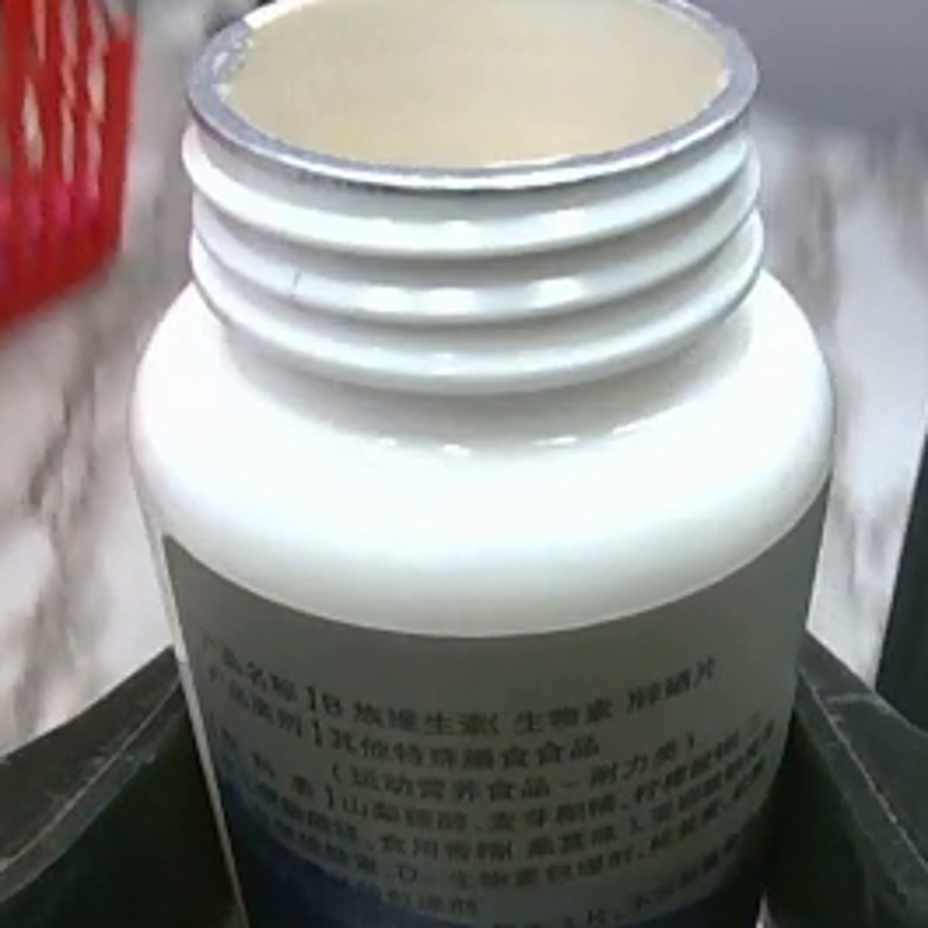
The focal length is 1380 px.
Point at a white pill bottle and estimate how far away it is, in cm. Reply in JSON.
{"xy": [481, 425], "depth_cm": 8.5}
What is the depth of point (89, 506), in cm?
49.3
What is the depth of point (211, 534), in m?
0.090
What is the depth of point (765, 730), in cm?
10.6
